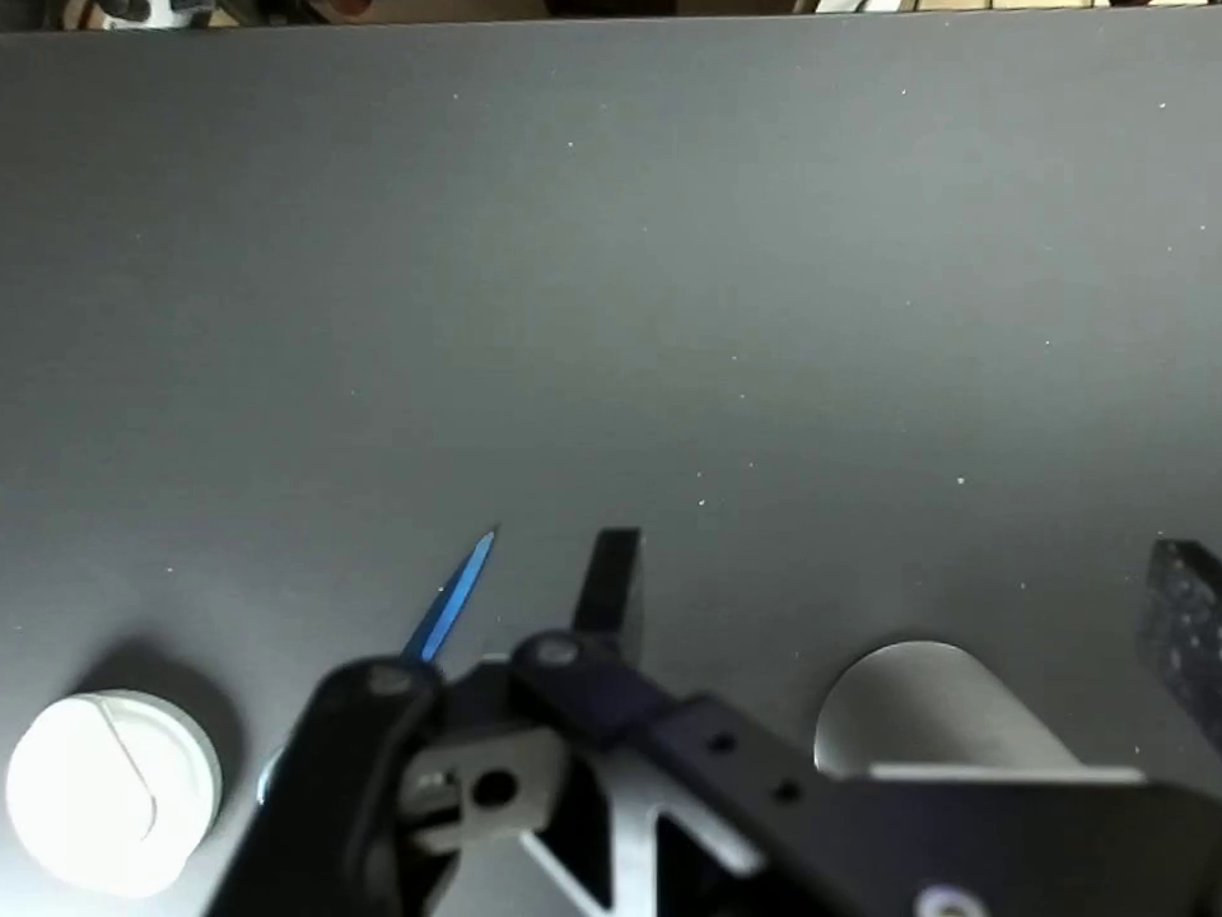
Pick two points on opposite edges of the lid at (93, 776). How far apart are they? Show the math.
True size: about 8.7 cm
Edge pixels: (27, 731), (196, 846)
Apparent size = sqrt((196 - 27)^2 + (846 - 731)^2) = 204 px
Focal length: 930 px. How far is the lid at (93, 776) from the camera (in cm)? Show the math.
Depth = focal length * true size / apparent size = 930 * 8.7 / 204 = 39.7 cm
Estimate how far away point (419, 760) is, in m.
0.10
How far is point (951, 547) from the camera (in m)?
0.44
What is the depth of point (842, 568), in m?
0.44
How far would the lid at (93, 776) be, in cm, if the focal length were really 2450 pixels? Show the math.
Depth = focal length * true size / apparent size = 2450 * 8.7 / 204 = 104.5 cm
